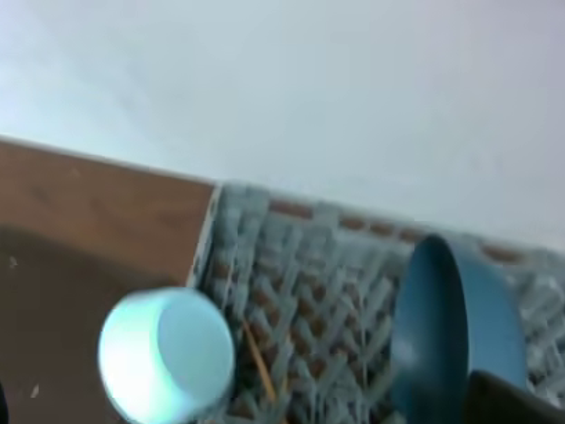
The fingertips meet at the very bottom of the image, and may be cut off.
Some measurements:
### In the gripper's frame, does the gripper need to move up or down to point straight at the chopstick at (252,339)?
It's down.

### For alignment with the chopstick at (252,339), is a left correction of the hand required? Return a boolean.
false

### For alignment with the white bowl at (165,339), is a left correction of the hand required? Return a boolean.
true

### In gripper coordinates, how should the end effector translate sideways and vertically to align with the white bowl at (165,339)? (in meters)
It's 0.053 m left and 0.134 m down.

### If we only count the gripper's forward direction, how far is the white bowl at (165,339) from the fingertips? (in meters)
0.208 m along the approach axis.

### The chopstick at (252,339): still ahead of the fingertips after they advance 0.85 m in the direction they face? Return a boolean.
false

